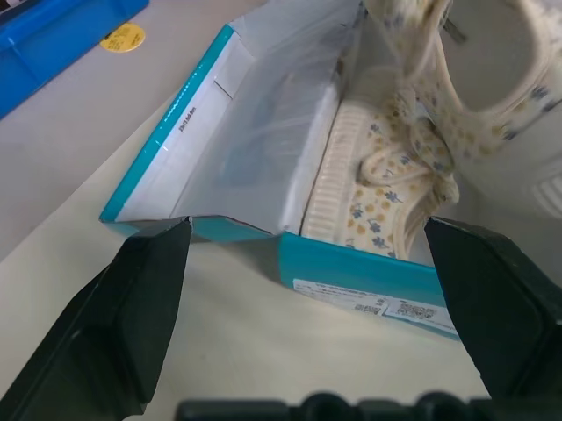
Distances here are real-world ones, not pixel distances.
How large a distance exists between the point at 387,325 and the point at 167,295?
0.169 meters

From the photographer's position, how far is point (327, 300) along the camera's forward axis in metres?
0.216

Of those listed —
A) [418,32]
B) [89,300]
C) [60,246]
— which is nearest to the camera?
[89,300]

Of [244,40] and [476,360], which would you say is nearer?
[476,360]

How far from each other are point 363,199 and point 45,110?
28.6 centimetres

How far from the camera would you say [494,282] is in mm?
71

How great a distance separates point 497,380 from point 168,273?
76mm

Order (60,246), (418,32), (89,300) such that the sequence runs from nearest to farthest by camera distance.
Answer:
1. (89,300)
2. (418,32)
3. (60,246)

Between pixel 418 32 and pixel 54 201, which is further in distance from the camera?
pixel 54 201

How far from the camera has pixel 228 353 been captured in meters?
0.203

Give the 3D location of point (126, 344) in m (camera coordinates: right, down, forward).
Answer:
(-0.028, 0.024, 0.061)

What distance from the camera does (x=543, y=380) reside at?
0.061 meters

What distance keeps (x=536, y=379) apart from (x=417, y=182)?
0.501 ft

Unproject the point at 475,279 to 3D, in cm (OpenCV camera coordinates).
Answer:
(4.4, 1.5, 7.8)

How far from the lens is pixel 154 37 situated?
1.150 ft

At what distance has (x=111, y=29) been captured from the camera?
1.152 feet

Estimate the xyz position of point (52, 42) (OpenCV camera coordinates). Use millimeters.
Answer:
(-202, -150, 303)

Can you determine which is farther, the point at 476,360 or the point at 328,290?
the point at 328,290

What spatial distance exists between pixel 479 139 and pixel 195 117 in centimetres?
19.5

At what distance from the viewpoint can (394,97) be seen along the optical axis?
22.2 centimetres

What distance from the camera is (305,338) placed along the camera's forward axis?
0.209 metres

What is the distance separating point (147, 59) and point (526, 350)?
1.200 feet

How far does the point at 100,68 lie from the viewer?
1.077 ft
